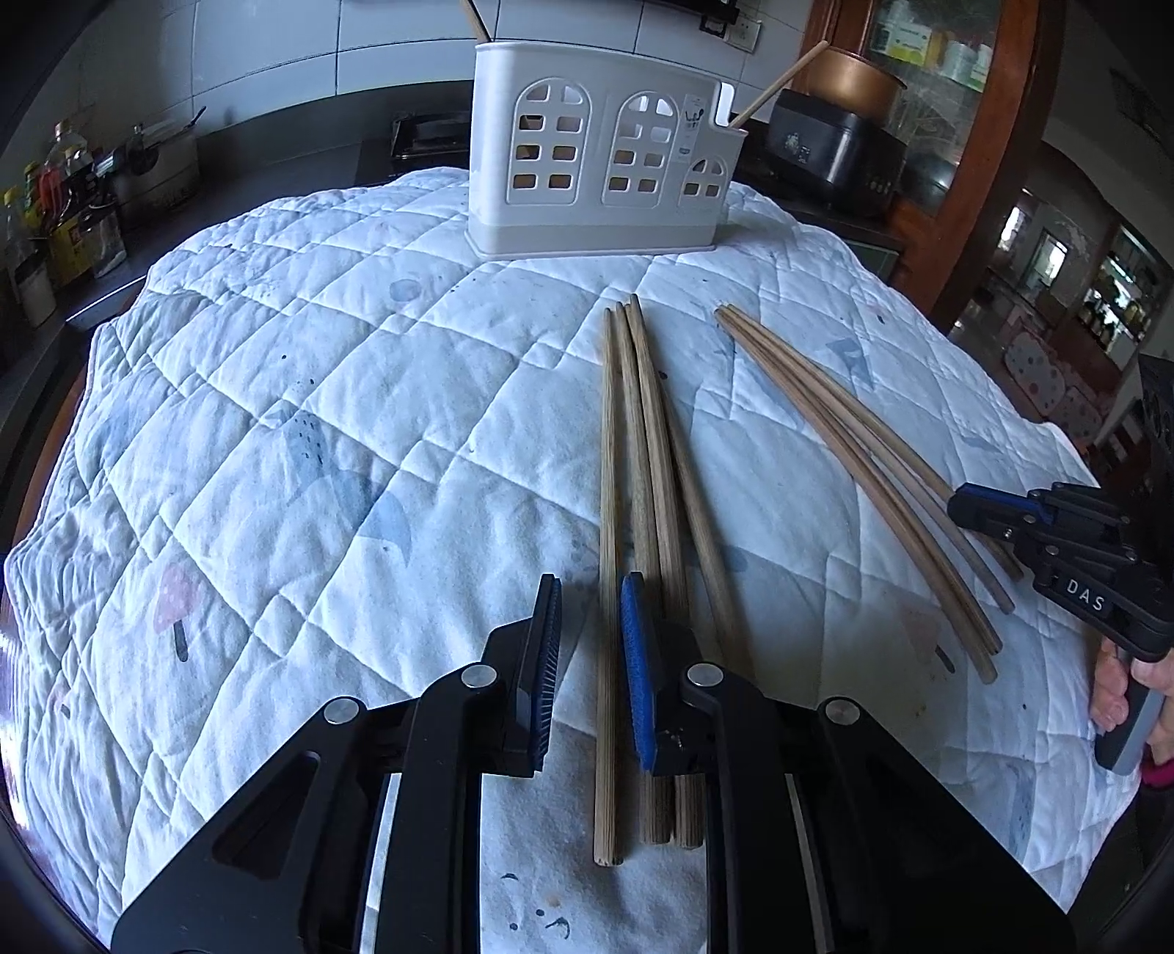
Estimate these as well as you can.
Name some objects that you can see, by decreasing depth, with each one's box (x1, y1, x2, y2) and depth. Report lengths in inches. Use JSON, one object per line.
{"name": "white plastic utensil holder", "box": [468, 41, 746, 259], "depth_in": 8.7}
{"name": "wooden chopstick", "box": [722, 305, 1024, 581], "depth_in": 7.6}
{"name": "wooden chopstick", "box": [719, 310, 997, 683], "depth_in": 5.4}
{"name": "wooden chopstick", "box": [662, 385, 755, 683], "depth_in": 5.0}
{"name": "wooden chopstick", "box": [625, 295, 704, 848], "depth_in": 3.7}
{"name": "wooden chopstick", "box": [612, 306, 674, 844], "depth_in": 3.5}
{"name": "wooden chopstick", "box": [594, 309, 622, 867], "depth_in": 3.2}

